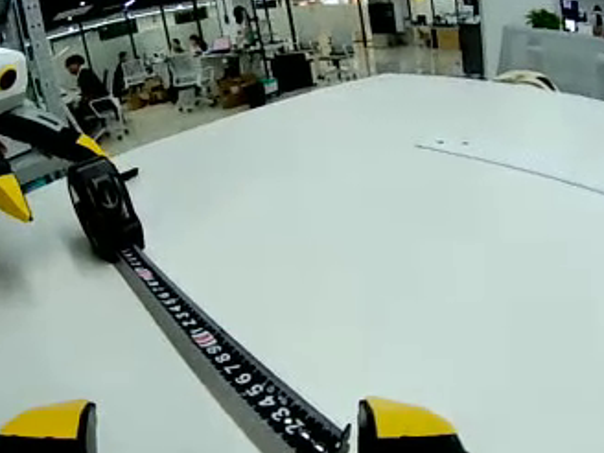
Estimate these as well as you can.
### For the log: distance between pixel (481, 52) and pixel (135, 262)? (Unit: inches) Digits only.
222.9

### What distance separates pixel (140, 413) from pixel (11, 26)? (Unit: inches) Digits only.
65.4

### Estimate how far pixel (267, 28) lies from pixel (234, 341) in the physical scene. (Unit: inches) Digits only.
239.3

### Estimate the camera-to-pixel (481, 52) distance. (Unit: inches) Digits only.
182.6

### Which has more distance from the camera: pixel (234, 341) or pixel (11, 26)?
pixel (11, 26)

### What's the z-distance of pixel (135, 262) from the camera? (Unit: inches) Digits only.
11.5

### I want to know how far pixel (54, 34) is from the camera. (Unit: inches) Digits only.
176.2

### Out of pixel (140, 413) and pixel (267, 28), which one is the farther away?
pixel (267, 28)

